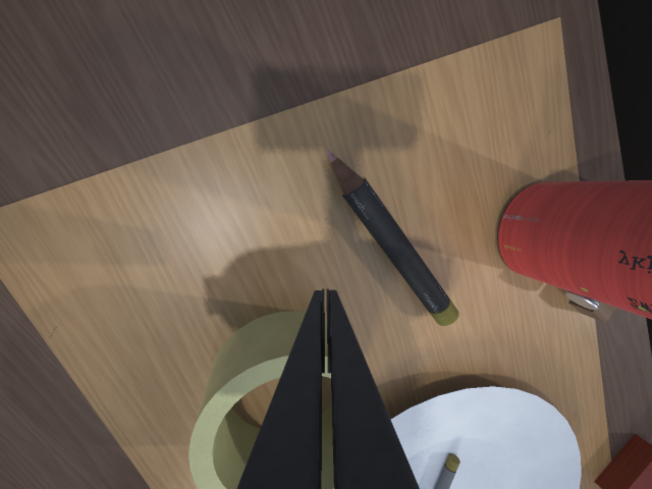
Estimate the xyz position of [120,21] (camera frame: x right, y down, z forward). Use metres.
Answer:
(-0.096, -0.104, 0.133)

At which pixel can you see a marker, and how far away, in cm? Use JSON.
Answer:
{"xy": [393, 242], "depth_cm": 16.6}

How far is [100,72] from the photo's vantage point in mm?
135

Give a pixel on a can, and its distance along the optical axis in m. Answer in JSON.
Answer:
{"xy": [584, 239], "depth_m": 0.142}

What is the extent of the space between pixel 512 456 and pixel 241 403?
0.754ft

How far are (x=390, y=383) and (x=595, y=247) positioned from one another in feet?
0.475

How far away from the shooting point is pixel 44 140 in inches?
5.35

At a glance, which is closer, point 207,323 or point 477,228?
point 207,323

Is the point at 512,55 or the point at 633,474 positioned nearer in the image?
the point at 512,55

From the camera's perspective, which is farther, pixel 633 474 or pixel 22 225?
pixel 633 474

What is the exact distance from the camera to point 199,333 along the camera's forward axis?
0.554 feet

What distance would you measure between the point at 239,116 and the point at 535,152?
19.1 cm

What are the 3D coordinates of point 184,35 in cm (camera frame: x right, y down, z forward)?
(-6.9, -10.2, 14.0)

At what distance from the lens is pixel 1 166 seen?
13.4cm

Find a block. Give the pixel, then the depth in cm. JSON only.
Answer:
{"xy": [629, 467], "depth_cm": 26.6}

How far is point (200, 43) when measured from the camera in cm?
14.2

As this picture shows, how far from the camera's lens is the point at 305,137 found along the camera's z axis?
160 mm

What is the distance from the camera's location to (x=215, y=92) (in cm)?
14.7

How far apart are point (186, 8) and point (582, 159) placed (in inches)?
10.30

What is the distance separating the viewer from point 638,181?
0.141 metres
